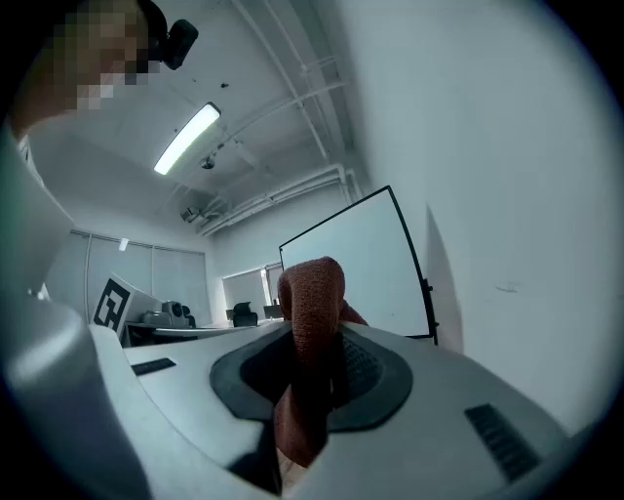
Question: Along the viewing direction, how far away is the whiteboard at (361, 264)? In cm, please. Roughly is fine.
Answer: approximately 98 centimetres

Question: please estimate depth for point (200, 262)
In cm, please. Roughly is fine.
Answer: approximately 305 centimetres

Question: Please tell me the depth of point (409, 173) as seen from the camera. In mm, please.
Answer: approximately 887 millimetres

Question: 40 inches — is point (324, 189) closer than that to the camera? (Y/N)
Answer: N

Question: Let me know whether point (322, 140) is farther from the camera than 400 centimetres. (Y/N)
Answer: N

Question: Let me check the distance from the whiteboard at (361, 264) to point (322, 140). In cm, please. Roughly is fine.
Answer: approximately 250 centimetres

